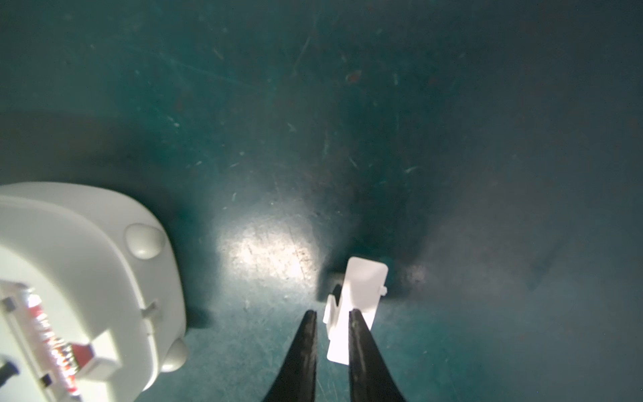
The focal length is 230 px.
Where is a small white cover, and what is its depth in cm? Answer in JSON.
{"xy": [365, 278], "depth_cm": 9.7}
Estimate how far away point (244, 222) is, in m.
0.101
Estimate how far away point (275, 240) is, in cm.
10.1
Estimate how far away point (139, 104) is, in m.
0.092
